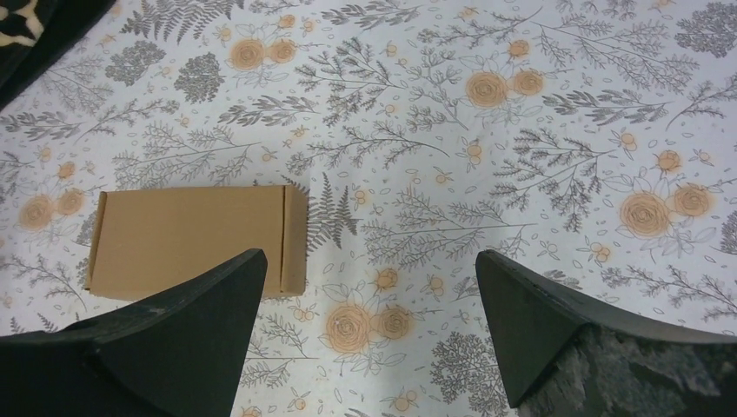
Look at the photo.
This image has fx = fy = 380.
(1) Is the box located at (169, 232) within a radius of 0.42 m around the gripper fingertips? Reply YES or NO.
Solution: YES.
